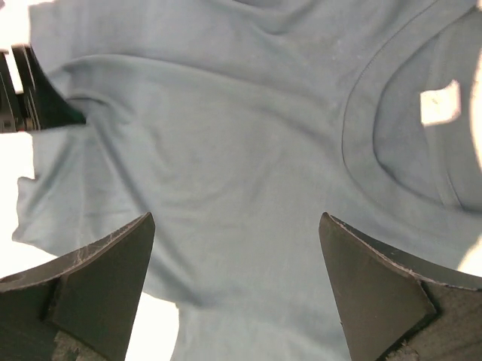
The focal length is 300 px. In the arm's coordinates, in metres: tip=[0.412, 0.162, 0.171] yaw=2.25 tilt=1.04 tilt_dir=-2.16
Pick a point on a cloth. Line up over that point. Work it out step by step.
Cloth: pixel (246, 118)
Spot straight below the gripper: (309, 215)
Error right in the image ≈ -0.064 m
Error up in the image ≈ 0.106 m
Image right, in the arm's axes = (cos(yaw), sin(yaw)) = (cos(2.25), sin(2.25)) = (-0.628, 0.778)
Image up, in the arm's axes = (-sin(yaw), cos(yaw)) = (-0.778, -0.628)
Move = error right × image right + error up × image up = -0.064 × (-0.628, 0.778) + 0.106 × (-0.778, -0.628) = (-0.042, -0.116) m
Goal = tip + move = (0.412, 0.162) + (-0.042, -0.116) = (0.370, 0.046) m
Length of the move = √((-0.042)² + (-0.116)²) = 0.123 m
Lined up before the move (within 0.02 m)? 0.123 ≥ 0.02, so no
